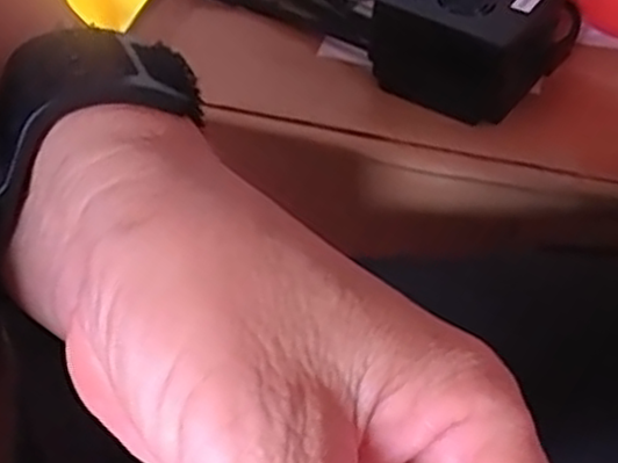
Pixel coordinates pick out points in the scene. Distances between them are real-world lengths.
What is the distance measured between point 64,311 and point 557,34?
35.2 centimetres

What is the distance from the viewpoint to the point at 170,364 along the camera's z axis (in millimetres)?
125

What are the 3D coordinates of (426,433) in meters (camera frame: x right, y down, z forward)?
(0.020, 0.034, 0.134)

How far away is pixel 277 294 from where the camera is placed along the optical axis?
0.130 meters

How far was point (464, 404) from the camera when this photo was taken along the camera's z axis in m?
0.134

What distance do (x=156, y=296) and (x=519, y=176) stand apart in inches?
12.01

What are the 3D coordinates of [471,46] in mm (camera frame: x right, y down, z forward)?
(80, -90, 402)

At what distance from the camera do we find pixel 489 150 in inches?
16.18

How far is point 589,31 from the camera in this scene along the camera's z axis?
479 millimetres

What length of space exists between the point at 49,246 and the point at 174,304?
0.048 metres

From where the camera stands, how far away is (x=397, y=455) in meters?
0.135

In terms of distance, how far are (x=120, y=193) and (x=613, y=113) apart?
1.209ft

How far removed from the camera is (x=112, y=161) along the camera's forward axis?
5.99 inches

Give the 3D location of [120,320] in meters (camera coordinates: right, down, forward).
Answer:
(-0.031, 0.015, 0.134)

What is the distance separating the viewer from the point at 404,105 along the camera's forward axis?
444 millimetres

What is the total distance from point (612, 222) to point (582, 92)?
3.80 inches

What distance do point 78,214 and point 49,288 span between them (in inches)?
0.90

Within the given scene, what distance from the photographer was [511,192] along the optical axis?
411mm
